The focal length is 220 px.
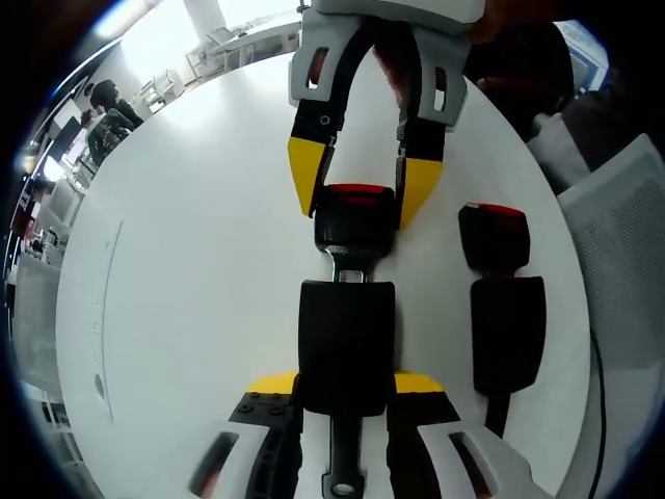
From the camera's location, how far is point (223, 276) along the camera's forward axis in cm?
15.7

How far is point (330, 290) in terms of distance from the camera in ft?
0.34

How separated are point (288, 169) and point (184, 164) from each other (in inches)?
6.55

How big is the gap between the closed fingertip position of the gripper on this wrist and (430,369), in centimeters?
5.6

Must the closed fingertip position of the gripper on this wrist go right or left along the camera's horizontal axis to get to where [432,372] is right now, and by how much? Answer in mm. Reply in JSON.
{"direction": "right", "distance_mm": 56}

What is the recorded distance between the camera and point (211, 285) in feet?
0.51

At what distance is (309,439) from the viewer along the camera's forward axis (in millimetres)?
114

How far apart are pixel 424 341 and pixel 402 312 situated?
0.03 m

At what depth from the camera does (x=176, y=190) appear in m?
0.20

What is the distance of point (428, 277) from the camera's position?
0.466 feet

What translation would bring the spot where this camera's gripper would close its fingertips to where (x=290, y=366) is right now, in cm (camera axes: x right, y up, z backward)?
(-3.8, -1.0, -1.7)

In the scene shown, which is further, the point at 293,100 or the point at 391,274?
the point at 391,274

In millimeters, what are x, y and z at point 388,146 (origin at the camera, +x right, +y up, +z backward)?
(43, 109, -181)

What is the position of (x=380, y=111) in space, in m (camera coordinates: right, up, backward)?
(0.044, 0.169, -0.200)

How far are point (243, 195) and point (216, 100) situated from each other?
11.30 inches

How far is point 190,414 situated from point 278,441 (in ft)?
0.50

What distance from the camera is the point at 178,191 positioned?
0.20 meters

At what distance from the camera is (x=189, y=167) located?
207 millimetres

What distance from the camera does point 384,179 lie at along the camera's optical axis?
0.17 metres

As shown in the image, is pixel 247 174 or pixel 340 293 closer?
pixel 340 293

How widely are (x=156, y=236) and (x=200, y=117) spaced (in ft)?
0.75

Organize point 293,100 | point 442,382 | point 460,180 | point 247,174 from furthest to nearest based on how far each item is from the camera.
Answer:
point 247,174 > point 460,180 > point 442,382 > point 293,100

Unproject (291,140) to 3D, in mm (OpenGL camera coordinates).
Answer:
(-27, 66, -104)

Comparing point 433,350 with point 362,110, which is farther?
point 362,110

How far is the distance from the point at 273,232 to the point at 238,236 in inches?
1.28

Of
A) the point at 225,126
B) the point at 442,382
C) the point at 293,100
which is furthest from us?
the point at 225,126

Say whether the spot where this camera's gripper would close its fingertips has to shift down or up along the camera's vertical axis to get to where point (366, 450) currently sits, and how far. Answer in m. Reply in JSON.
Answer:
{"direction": "down", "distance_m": 0.069}
